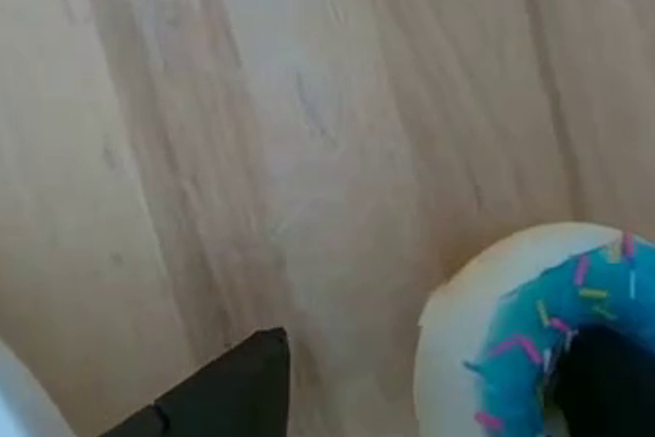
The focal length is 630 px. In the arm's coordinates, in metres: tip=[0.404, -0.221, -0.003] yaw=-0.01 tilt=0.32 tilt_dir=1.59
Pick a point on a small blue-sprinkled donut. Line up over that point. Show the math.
Small blue-sprinkled donut: at (589, 295)
Spot straight below the gripper: (420, 341)
Error right in the picture ≈ 0.024 m
Error up in the picture ≈ 0.010 m
Picture right, in the arm's axes = (cos(yaw), sin(yaw)) = (cos(-0.01), sin(-0.01)) = (1.000, -0.010)
Picture up, in the arm's axes = (-sin(yaw), cos(yaw)) = (0.010, 1.000)
Move = error right · picture right + error up · picture up = 0.024 · (1.000, -0.010) + 0.010 · (0.010, 1.000) = (0.024, 0.010) m
New position = tip + move = (0.404, -0.221) + (0.024, 0.010) = (0.428, -0.211) m
Distance to move = √(0.024² + 0.010²) = 0.026 m
Already lined up (within 0.02 m)? 0.026 ≥ 0.02, so no
